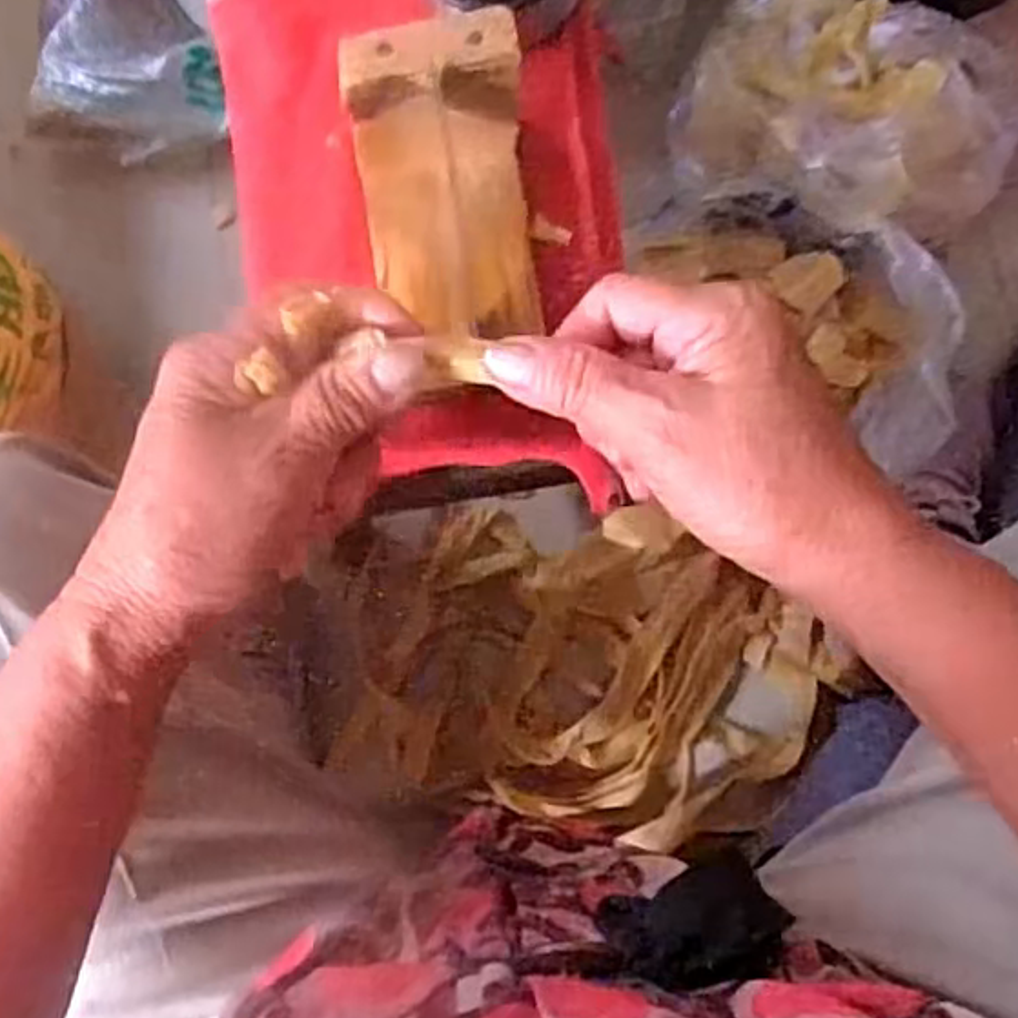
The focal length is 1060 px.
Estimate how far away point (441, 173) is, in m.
0.340
